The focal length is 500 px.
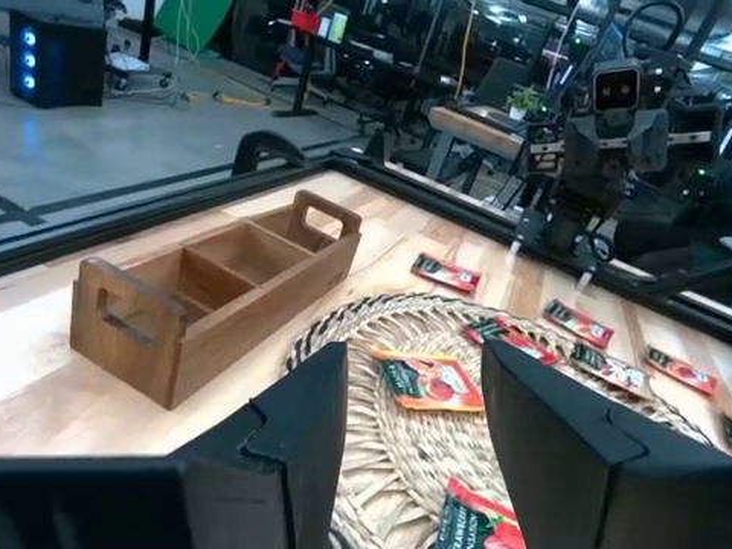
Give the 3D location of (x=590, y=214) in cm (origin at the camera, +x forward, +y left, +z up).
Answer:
(68.1, -31.2, 8.4)

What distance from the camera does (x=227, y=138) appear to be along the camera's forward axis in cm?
373.1

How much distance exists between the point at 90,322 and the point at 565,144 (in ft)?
1.622

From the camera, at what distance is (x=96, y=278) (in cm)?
27.4

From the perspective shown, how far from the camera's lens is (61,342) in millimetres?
302

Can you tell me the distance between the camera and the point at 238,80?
5.264 meters

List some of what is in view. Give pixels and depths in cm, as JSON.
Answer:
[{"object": "red sachet", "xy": [433, 380], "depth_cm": 36.7}]

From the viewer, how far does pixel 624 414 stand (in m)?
0.070

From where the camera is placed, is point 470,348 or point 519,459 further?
point 470,348

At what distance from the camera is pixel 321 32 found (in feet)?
13.831

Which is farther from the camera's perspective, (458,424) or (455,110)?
(455,110)

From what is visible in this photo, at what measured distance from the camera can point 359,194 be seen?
0.731 m

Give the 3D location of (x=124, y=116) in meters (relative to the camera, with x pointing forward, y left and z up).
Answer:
(3.466, 1.687, 1.102)

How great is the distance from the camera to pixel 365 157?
0.844 meters

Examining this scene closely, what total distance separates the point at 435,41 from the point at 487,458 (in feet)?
13.882

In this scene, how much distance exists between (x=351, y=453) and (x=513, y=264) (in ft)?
1.467

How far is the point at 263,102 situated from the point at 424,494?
502.5cm

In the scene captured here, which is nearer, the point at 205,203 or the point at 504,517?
the point at 504,517
